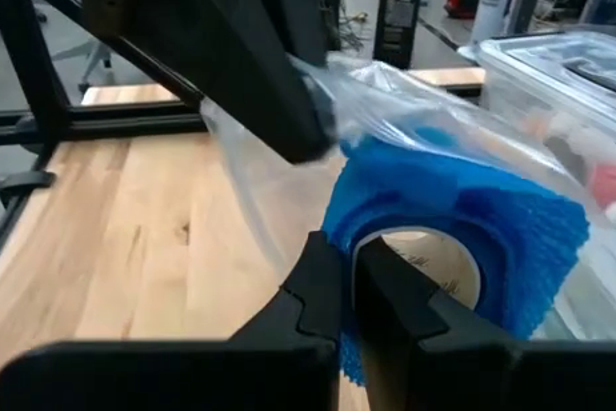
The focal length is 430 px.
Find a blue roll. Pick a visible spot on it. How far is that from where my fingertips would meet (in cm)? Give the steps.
Where the fingertips would meet: at (347, 255), depth ≈ 10.9 cm
Blue roll: at (404, 188), depth ≈ 9.8 cm
Ahead = object depth - fingertip depth = 9.8 - 10.9 = -1.1 cm
Right of the fingertips ≈ 1.2 cm
Down from the fingertips ≈ -1.7 cm
Straight-line distance = sqrt(ahead^2 + right^2 + down^2) = sqrt((-1.1)^2 + 1.2^2 + (-1.7)^2) = 2.4 cm
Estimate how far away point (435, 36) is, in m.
3.326
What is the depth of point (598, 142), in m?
0.386
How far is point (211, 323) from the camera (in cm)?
37.6
